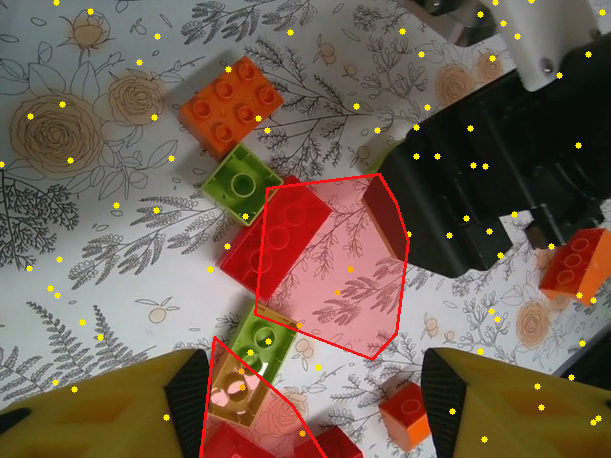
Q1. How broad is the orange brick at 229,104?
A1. roughly 3.1 cm

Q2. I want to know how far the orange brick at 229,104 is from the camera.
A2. roughly 19.5 cm

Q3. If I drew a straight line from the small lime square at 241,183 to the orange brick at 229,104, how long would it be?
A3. roughly 4.2 cm

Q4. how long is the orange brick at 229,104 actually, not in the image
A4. roughly 4.9 cm

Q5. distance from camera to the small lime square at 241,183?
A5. roughly 19.8 cm

